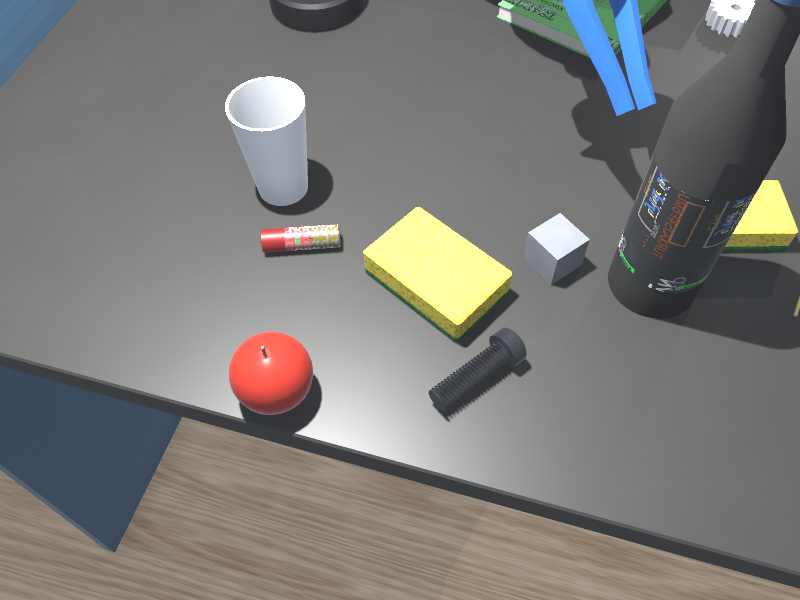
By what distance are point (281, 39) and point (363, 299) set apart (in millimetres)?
376

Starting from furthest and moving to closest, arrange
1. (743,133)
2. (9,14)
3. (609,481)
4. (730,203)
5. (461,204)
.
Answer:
(9,14), (461,204), (609,481), (730,203), (743,133)

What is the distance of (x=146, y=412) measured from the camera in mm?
1301

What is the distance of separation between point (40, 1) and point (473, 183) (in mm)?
544

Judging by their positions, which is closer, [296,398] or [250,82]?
[296,398]

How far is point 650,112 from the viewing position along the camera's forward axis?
762mm

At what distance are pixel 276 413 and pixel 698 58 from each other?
2.000ft

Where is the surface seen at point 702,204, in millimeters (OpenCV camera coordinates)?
(209, -66, 502)

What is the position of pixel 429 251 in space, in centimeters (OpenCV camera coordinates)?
(2.5, -4.2, 62.6)

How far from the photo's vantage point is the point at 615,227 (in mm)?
677

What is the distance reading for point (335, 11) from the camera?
826 mm

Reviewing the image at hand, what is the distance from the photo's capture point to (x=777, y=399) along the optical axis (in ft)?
1.897

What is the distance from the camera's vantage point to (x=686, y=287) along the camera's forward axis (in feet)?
1.916

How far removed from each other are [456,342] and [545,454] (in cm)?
11.8

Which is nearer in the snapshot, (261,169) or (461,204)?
(261,169)

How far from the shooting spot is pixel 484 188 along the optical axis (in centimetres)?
70.7

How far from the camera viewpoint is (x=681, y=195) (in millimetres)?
505
